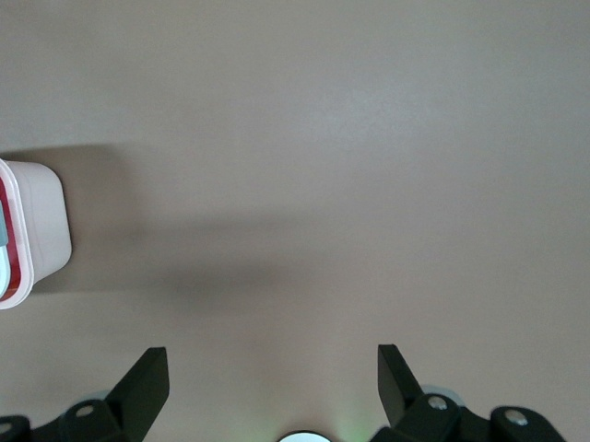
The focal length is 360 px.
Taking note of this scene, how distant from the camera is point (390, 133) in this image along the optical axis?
0.595m

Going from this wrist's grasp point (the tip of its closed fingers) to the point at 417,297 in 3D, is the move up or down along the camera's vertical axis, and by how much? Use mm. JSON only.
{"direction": "down", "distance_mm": 77}

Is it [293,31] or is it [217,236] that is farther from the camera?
[217,236]

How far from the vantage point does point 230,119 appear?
23.69 inches

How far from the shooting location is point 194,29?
0.578 m

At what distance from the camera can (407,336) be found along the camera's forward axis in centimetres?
66.1

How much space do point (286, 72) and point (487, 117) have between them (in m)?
0.339

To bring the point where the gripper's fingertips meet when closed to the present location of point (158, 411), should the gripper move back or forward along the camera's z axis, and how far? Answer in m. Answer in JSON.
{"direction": "back", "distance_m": 0.020}

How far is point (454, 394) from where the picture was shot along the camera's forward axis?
0.676 metres

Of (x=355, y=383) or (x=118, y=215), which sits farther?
(x=355, y=383)

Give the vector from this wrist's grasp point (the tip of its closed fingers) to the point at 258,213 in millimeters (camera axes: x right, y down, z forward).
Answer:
(-57, -76, 466)

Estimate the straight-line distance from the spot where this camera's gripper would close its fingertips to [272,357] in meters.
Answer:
0.555

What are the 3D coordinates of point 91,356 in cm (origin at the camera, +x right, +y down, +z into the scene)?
(-40.5, 26.5, 69.7)

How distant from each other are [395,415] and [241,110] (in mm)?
555

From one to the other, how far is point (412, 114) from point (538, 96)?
0.669ft

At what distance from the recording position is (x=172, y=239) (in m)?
0.645

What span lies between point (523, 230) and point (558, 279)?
114 millimetres

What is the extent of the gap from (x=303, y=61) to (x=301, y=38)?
1.40 inches

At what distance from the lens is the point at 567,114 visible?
57.7cm

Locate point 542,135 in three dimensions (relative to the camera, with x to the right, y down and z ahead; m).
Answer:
(0.406, -0.144, 0.585)

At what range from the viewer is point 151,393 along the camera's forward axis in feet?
0.457

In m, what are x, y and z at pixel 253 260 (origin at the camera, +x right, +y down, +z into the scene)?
(-0.080, 0.068, 0.646)

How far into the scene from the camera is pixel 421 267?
63.6cm

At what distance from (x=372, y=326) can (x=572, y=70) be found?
538 mm

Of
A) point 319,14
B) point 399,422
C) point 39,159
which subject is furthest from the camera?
point 39,159

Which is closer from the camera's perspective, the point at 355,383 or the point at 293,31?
the point at 293,31

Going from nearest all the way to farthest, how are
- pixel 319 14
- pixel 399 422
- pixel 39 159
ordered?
pixel 399 422 < pixel 319 14 < pixel 39 159
